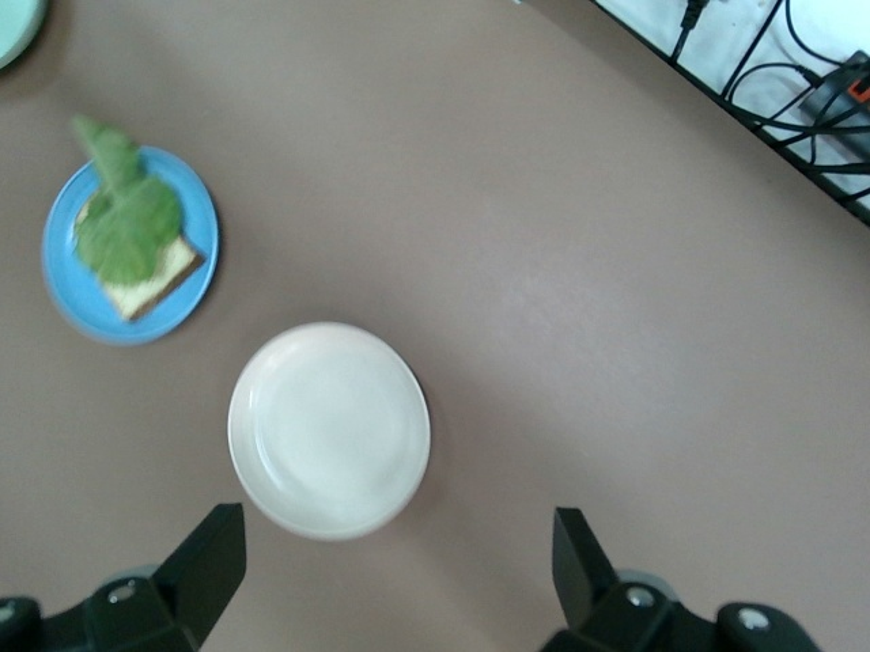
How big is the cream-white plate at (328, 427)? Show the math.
Physical span ≈ 20.0 cm
Edge pixels: (328, 323), (328, 538)
Apparent span = 538 - 323 = 215 px
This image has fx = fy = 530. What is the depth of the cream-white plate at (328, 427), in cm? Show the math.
Depth = focal length * physical span / apparent span = 530 * 20.0 / 215 = 49.3 cm
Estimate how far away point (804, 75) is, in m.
0.45
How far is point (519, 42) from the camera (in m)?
0.50
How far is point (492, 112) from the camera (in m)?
0.50
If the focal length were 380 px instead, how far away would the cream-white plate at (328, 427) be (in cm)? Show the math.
Depth = focal length * physical span / apparent span = 380 * 20.0 / 215 = 35.3 cm
